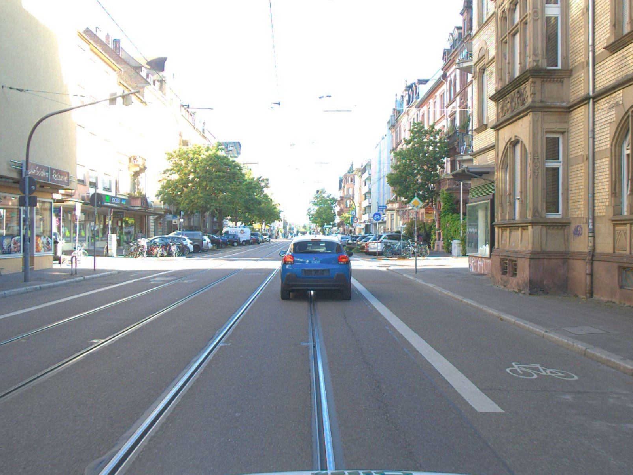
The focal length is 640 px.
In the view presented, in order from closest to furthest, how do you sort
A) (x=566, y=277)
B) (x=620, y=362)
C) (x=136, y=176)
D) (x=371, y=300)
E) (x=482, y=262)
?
(x=620, y=362) < (x=371, y=300) < (x=566, y=277) < (x=482, y=262) < (x=136, y=176)

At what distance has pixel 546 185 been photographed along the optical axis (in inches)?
745

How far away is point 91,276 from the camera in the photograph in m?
24.2

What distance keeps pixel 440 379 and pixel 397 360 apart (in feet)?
3.29

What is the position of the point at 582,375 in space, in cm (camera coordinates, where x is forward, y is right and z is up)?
(731, 307, -151)

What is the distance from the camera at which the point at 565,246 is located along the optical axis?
16346 millimetres

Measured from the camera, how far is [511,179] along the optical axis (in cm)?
1827

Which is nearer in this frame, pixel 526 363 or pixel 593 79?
pixel 526 363

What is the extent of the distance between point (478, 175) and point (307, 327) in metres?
16.0

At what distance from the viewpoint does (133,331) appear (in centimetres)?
1047

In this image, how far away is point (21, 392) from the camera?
6.45 meters

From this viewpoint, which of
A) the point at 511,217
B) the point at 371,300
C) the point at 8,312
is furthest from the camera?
the point at 511,217

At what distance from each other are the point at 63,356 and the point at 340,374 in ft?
12.0

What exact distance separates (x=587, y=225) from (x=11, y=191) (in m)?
20.0

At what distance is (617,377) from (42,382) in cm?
643

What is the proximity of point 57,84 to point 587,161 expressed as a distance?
20843mm

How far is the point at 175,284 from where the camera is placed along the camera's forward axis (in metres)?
20.0

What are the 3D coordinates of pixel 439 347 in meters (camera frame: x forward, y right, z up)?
(8.94, 1.73, -1.47)

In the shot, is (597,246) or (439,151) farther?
(439,151)

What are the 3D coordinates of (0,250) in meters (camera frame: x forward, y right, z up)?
(23.16, -11.36, -0.45)

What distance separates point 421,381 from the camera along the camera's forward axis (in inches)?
268

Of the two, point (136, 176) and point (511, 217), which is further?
point (136, 176)

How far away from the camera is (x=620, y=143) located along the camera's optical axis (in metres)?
14.2
